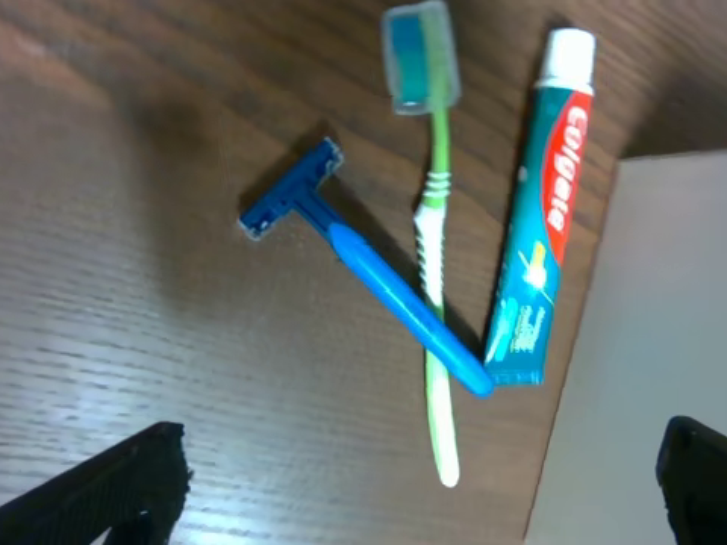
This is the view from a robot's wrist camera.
| estimated 3D distance, the point at (582,294) to the point at (435,94) | 11.4 cm |
| estimated 3D distance, the point at (108,523) to the point at (265,506) | 12.6 cm |
| estimated 3D distance, the point at (465,382) to the point at (361,91) | 11.7 cm |
| range to the point at (582,294) | 21.8 cm |
| lens-to-point at (182,156) distance | 16.8 cm |
| the point at (465,382) camera depth | 19.0 cm |
